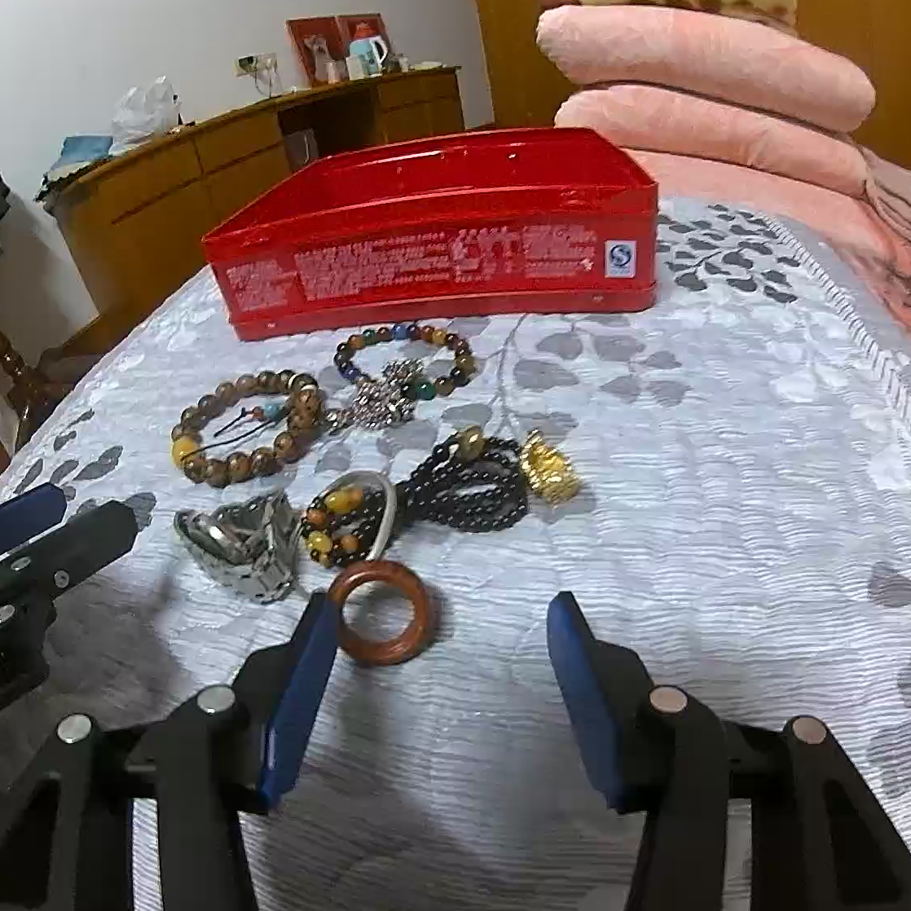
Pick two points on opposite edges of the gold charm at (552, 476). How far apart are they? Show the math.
Actual span ≈ 2.5 cm
Endpoints: (521, 445), (572, 496)
Span in pixels = sqrt((572 - 521)^2 + (496 - 445)^2) = 72 px
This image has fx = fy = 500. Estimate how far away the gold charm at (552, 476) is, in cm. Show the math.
Distance from the camera = focal length * actual span / span in pixels = 500 * 2.5 / 72 = 17.4 cm
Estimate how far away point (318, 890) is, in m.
0.086
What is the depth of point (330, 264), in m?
0.235
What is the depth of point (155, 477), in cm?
20.2
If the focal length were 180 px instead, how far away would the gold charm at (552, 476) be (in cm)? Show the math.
Distance from the camera = focal length * actual span / span in pixels = 180 * 2.5 / 72 = 6.2 cm
